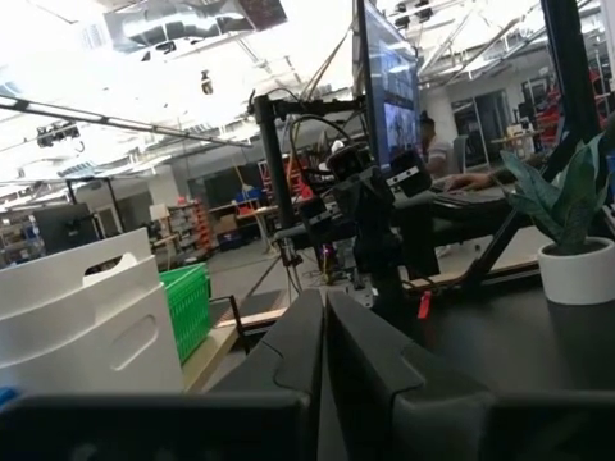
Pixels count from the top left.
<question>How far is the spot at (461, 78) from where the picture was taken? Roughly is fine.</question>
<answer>Maybe 395 centimeters.</answer>
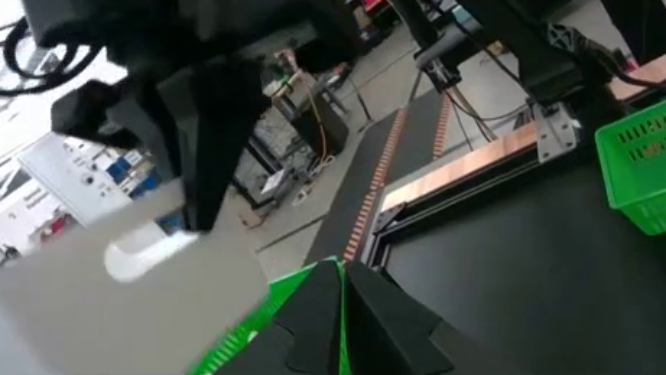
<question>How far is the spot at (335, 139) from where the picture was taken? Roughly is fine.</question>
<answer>Maybe 426 centimeters.</answer>
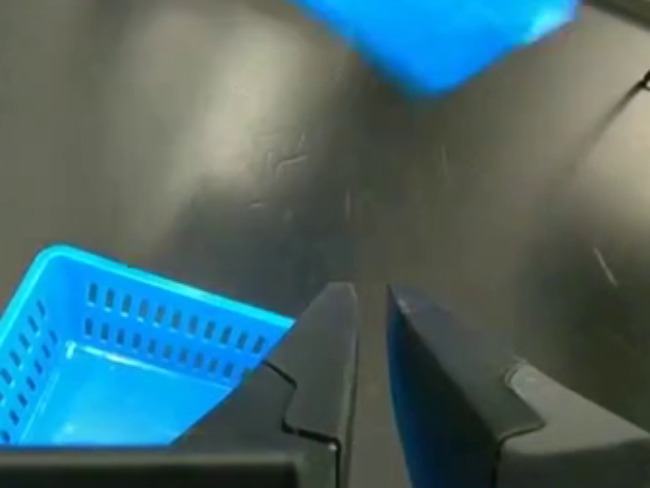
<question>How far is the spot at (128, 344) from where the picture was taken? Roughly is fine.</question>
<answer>Maybe 28 centimeters.</answer>
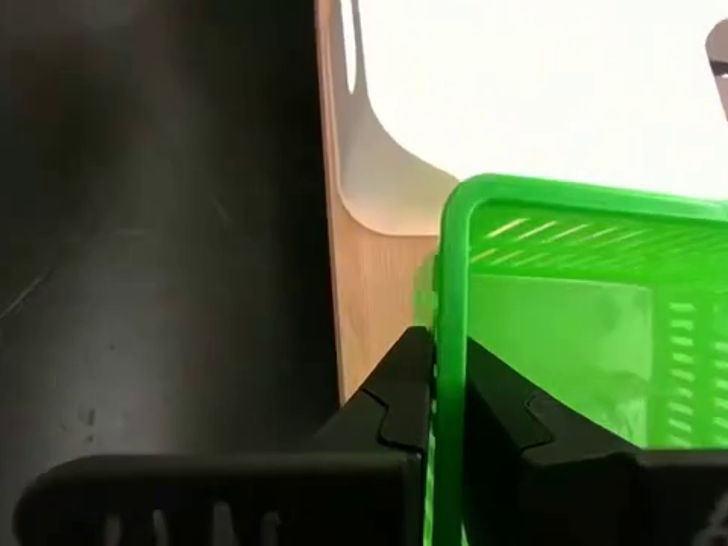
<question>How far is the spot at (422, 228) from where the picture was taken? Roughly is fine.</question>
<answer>Maybe 22 centimeters.</answer>
